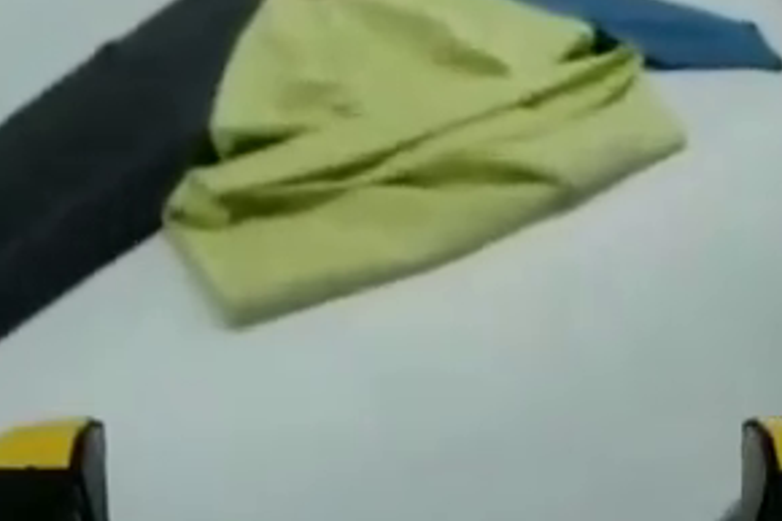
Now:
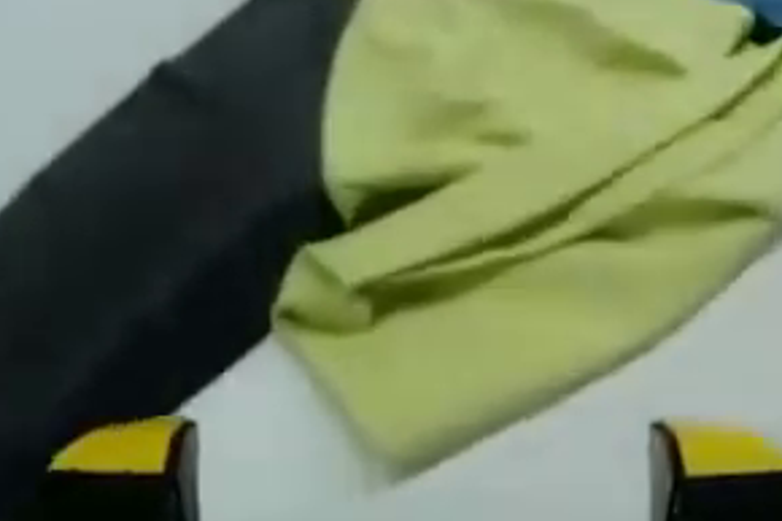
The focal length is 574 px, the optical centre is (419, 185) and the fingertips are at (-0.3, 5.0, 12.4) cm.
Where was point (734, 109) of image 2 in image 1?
[544, 101]
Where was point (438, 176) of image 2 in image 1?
[290, 131]
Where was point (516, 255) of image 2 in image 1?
[336, 187]
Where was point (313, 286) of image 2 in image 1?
[192, 196]
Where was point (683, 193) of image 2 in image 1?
[475, 157]
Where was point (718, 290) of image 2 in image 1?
[501, 234]
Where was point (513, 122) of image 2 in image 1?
[356, 98]
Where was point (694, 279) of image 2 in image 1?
[476, 221]
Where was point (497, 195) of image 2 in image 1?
[328, 146]
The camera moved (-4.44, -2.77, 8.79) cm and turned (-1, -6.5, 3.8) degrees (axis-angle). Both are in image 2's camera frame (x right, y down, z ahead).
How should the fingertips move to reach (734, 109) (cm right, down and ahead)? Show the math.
Same point in image 1: (544, 101)
Lens distortion: too large to triangulate
Depth ~ 26.3 cm
Right of the camera ~ 16.3 cm
Down from the camera ~ -3.9 cm
Offset = (right, down, depth) - fingertips = (16.3, -3.9, 26.3) - (-0.3, 5.0, 12.4) = (16.6, -8.9, 13.9) cm
Between the fingers? no
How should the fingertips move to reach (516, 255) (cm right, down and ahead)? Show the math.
Same point in image 1: (336, 187)
Lens distortion: small
With the camera's turn undone = (336, 187) rotated by (1, 6.5, -3.8) degrees = (402, 180)
Disparity in x = 402 - 516 = -114 px
Pixels from centre = 402 - 419 = -17 px
Depth = (focal length * move right - pixels from centre * move ahead) / disparity = (574 * (-4.44) - (-17) * 8.79) / (-114) = (-2548.56 - (-149.43)) / (-114) = -2399.13 / (-114) = 21.0 cm
Right of the camera = (x - centre x) * depth / focal length = (516 - 419) * 21.0 / 574 = 3.5 cm
Down from the camera = (y - centre y) * depth / focal length = (255 - 185) * 21.0 / 574 = 2.6 cm
Offset = (right, down, depth) - fingertips = (3.5, 2.6, 21.0) - (-0.3, 5.0, 12.4) = (3.8, -2.4, 8.6) cm
Between the fingers? no
